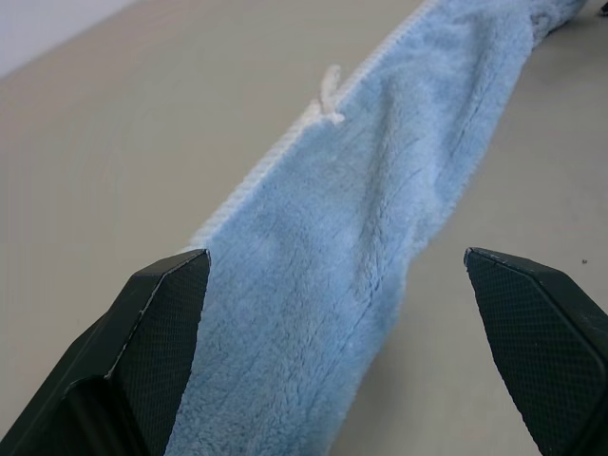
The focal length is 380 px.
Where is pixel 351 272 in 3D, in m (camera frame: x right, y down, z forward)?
(0.019, 0.017, 0.151)

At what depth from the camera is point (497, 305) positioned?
8.9 centimetres

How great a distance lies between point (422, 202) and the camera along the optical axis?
174 millimetres

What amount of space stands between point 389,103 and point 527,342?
0.552 feet

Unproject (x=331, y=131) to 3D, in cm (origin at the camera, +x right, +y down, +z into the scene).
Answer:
(1.5, -5.5, 21.3)

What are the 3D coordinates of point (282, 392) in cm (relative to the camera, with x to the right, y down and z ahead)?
(-0.7, 5.5, 12.6)

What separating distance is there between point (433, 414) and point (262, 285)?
0.252ft

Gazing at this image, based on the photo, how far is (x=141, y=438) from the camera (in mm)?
63

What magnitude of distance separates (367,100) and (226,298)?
0.145 m

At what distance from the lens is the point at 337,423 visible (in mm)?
126

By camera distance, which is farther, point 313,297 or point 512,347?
point 313,297

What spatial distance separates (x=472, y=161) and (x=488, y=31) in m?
0.095

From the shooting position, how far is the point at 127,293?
0.071 meters

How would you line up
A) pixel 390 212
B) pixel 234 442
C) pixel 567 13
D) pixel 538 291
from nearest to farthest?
pixel 538 291 → pixel 234 442 → pixel 390 212 → pixel 567 13

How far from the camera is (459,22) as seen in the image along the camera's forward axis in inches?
9.45

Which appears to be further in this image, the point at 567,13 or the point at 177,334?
the point at 567,13

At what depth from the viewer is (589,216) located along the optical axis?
0.545 feet

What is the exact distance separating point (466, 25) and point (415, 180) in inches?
5.19

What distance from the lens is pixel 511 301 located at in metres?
0.082

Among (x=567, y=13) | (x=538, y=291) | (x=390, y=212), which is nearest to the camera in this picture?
(x=538, y=291)

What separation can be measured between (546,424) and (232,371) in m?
0.095

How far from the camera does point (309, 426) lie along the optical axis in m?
0.123

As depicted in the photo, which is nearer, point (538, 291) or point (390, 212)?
point (538, 291)
